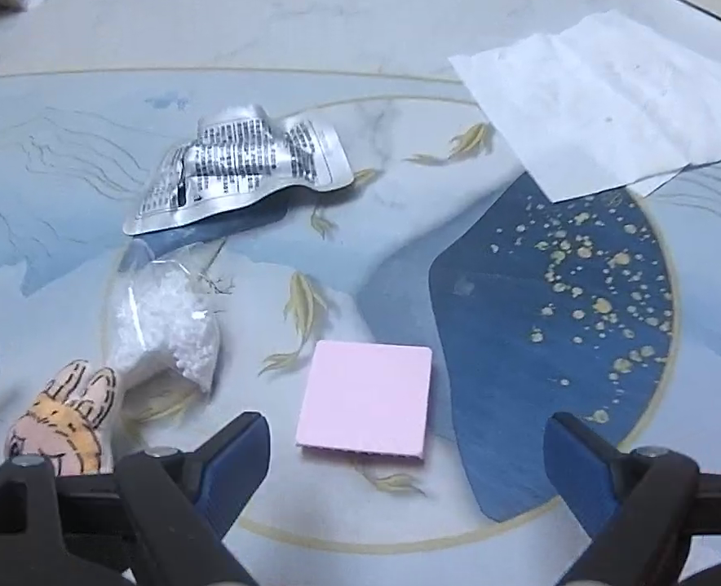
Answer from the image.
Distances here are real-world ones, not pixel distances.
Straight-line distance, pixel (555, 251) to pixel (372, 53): 0.20 meters.
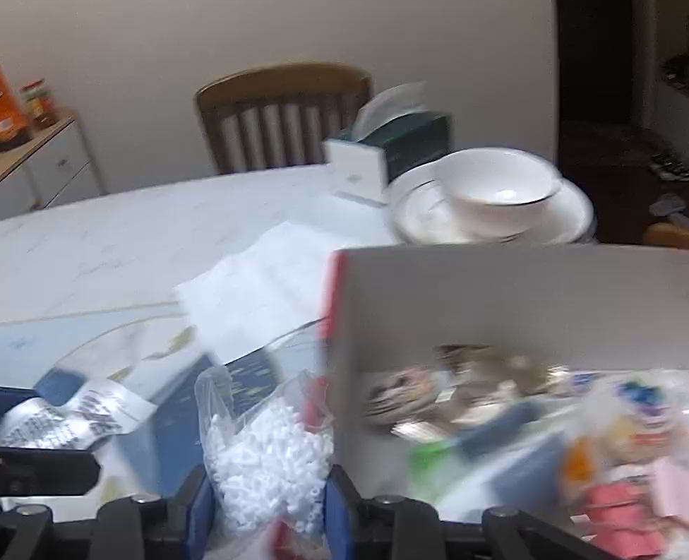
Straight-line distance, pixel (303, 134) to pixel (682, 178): 2.02 meters.
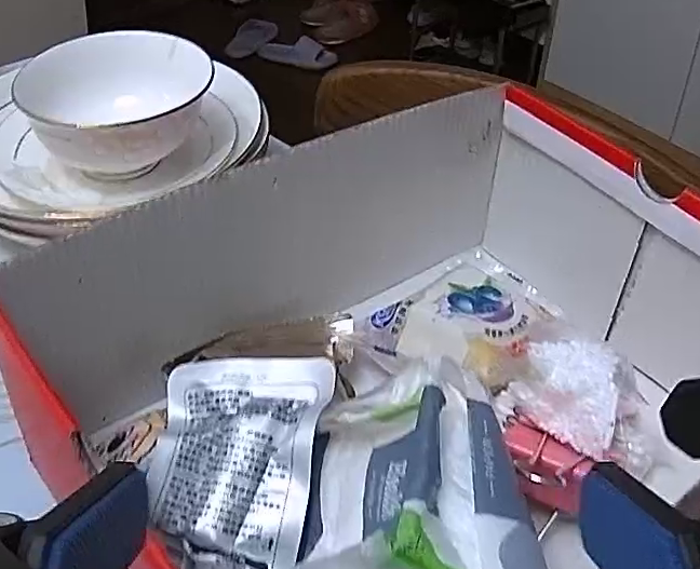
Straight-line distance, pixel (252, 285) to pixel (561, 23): 1.87 meters.
